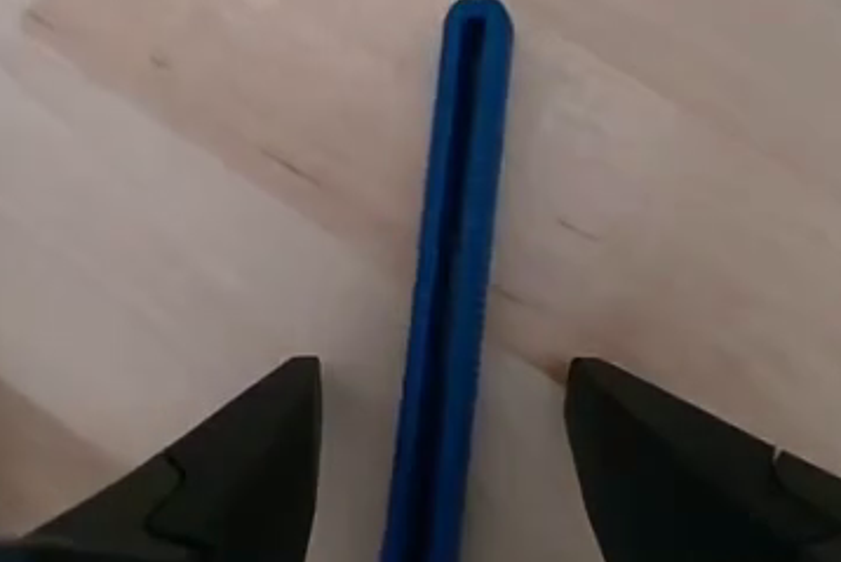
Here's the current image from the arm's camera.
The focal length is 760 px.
1. Which way, up or down in its own camera frame, should the end effector shift to point directly at the thin blue razor?
up
